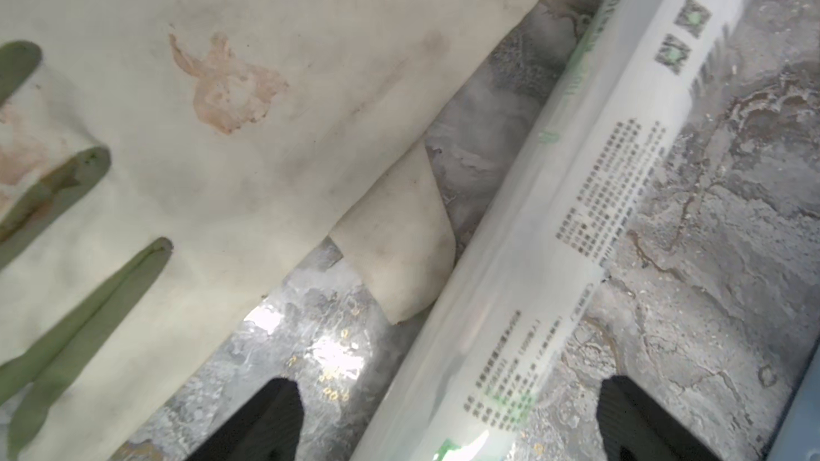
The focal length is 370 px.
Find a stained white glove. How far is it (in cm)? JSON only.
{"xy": [184, 107], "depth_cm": 13.1}
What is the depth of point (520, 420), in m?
0.128
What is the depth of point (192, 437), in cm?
14.8
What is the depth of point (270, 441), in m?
0.082
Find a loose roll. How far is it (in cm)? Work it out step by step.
Location: (590, 176)
Endpoints: (480, 224), (596, 289)
Size in pixels = sqrt((596 - 480)^2 + (289 - 224)^2) = 133 px
Actual size: about 4.5 cm
Depth = focal length * actual size / size in pixels = 370 * 4.5 / 133 = 12.5 cm
